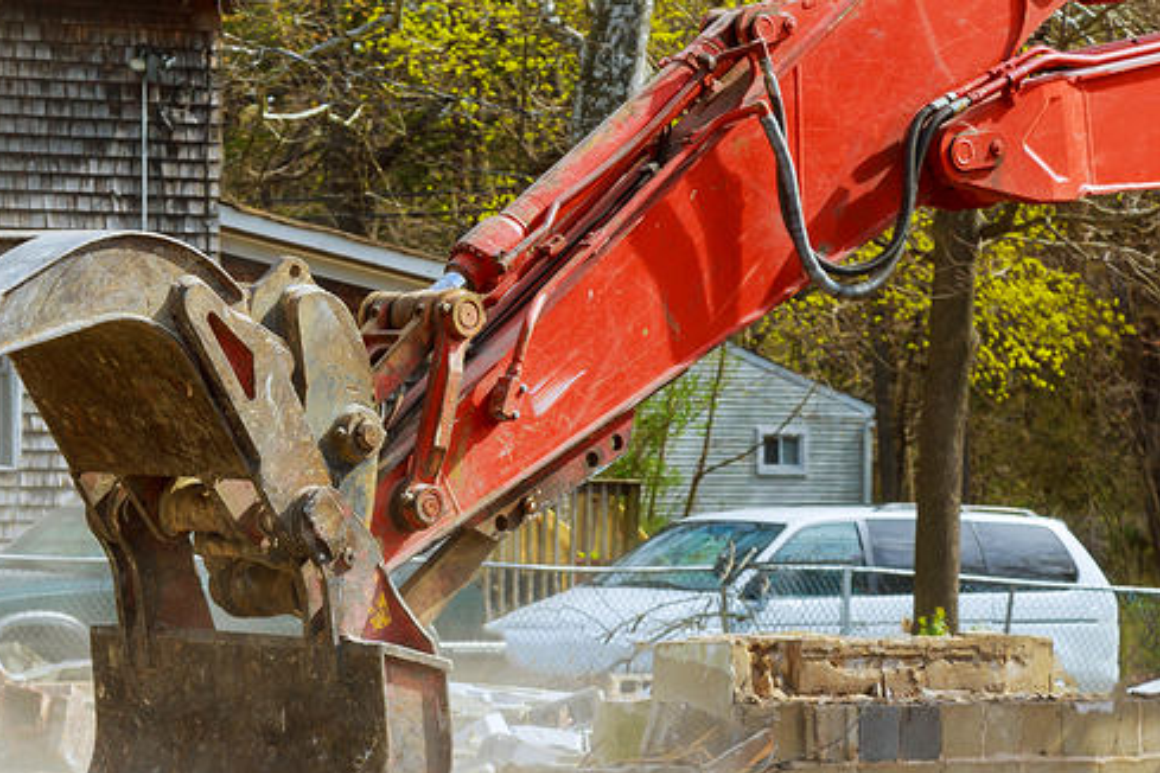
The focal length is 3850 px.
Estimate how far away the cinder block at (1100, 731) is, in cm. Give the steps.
Edge pixels: (1061, 728), (1139, 728)
Real size ≈ 37.5 cm
Apparent size = 1139 − 1061 = 78 px
Distance = focal length × real size / apparent size = 3850 × 37.5 / 78 = 1851.0 cm
